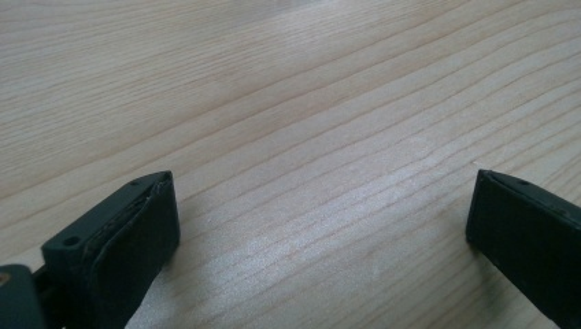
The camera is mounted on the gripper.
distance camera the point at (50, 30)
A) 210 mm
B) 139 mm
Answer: B
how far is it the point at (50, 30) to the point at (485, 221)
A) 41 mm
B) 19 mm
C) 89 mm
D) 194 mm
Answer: D
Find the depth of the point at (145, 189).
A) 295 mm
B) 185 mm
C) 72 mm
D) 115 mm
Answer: C
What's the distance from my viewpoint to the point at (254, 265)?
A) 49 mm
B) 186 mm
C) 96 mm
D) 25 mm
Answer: C
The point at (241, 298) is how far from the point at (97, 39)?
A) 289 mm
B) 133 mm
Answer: B
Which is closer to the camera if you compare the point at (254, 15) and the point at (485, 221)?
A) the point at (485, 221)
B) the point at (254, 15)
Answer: A
